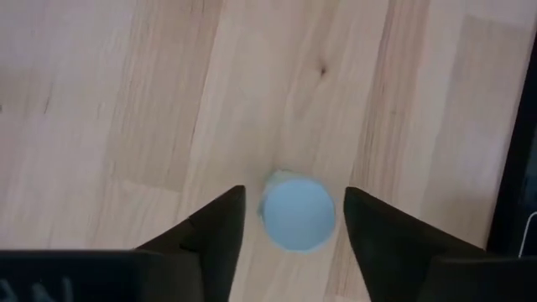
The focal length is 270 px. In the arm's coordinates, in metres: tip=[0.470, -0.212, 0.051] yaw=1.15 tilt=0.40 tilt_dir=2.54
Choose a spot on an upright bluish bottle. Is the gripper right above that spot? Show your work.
Upright bluish bottle: pixel (295, 210)
Going straight down, the gripper lands at: (296, 201)
Gap right in the image ≈ -0.001 m
Gap up in the image ≈ -0.002 m
Image right, in the arm's axes = (cos(yaw), sin(yaw)) = (cos(1.15), sin(1.15)) = (0.408, 0.913)
Image up, in the arm's axes = (-sin(yaw), cos(yaw)) = (-0.913, 0.408)
Move = gap right × image right + gap up × image up = -0.001 × (0.408, 0.913) + (-0.002) × (-0.913, 0.408) = (0.001, -0.002) m
Goal = tip + move = (0.470, -0.212) + (0.001, -0.002) = (0.471, -0.214) m
Distance to move = √(0.001² + (-0.002)²) = 0.002 m
Lined up (within 0.02 m)? 0.002 < 0.02, so yes
